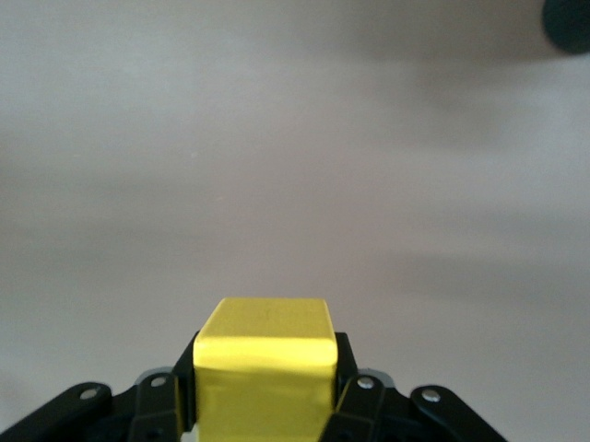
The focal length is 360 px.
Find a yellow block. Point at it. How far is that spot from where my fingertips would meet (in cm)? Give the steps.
Where the fingertips would meet: pixel (273, 352), depth ≈ 16.4 cm
Yellow block: pixel (265, 356), depth ≈ 12.7 cm
Ahead = object depth − fingertip depth = 12.7 − 16.4 = -3.7 cm
Right of the fingertips ≈ -0.1 cm
Down from the fingertips ≈ -1.2 cm
Total distance = √(ahead² + right² + down²) = √((-3.7)² + (-0.1)² + (-1.2)²) = 3.9 cm
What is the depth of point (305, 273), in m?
0.508
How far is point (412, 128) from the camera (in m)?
0.440
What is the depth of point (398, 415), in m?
0.106
